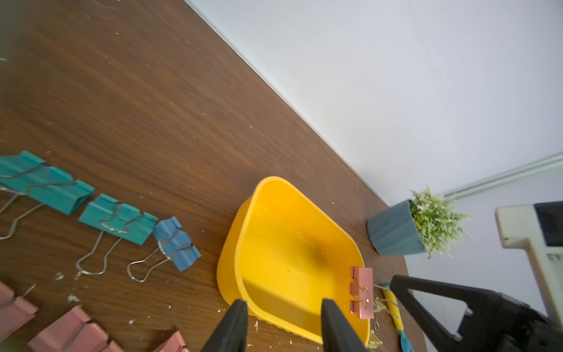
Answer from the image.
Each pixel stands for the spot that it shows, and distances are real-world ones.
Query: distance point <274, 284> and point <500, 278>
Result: I get 70.2 cm.
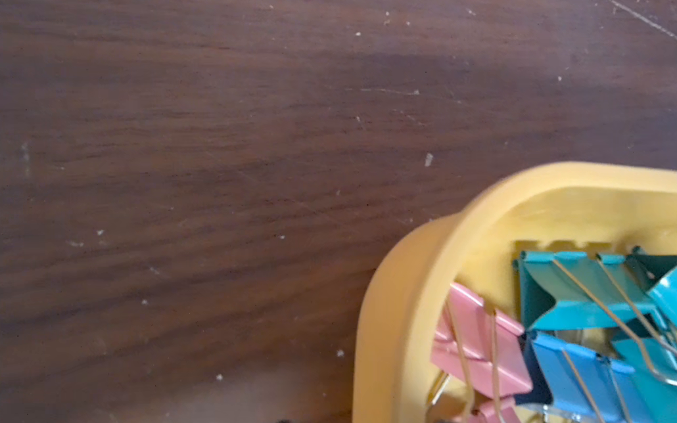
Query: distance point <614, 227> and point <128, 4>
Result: I get 17.8 cm.
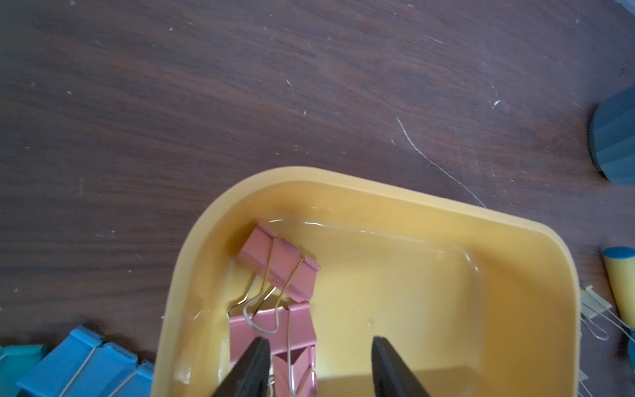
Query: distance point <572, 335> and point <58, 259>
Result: I get 32.0 cm.
